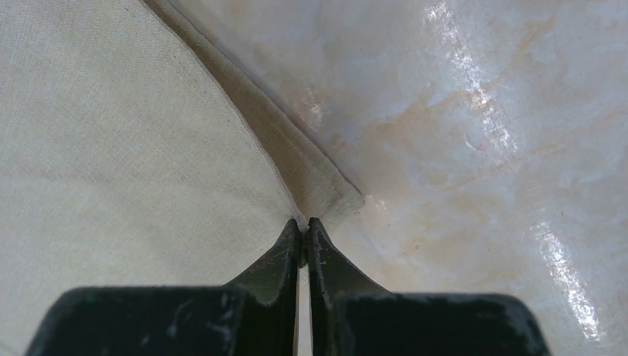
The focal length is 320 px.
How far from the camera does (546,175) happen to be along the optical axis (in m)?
0.141

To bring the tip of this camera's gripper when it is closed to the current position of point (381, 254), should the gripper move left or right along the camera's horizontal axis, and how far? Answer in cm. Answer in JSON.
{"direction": "right", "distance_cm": 4.1}

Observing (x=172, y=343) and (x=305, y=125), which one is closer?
(x=172, y=343)

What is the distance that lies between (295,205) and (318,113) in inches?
2.05

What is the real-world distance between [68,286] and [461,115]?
0.293m

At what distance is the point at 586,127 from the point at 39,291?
367mm

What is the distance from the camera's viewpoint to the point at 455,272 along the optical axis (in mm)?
172

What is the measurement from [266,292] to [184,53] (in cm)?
12.5

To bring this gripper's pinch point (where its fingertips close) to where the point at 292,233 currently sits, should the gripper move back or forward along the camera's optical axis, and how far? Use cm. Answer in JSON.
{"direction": "back", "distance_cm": 2.9}

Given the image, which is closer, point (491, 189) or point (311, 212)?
point (491, 189)

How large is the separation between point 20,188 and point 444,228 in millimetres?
260

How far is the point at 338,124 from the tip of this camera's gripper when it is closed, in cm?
4.9

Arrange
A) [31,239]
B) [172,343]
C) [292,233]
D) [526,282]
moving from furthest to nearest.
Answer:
[31,239]
[526,282]
[292,233]
[172,343]

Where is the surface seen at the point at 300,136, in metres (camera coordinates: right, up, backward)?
(-0.007, 0.021, -0.155)

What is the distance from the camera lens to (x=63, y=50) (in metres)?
0.160

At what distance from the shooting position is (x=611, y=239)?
149 mm

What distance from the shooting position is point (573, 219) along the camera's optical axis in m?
0.148

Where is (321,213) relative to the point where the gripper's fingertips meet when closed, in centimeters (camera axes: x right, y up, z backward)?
(0.8, 0.3, -2.2)

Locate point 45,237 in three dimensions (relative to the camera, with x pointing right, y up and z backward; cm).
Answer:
(-19.0, -4.1, -22.4)

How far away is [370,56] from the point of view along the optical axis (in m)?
0.135

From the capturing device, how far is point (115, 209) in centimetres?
20.1

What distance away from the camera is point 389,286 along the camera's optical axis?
184mm

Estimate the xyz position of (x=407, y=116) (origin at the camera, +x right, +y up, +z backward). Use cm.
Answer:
(4.1, 2.8, -14.2)

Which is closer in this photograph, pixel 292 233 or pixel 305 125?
pixel 292 233

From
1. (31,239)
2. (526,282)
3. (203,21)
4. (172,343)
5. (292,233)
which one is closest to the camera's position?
(172,343)

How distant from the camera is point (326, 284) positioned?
0.076 m

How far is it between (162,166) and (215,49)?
7.5 cm
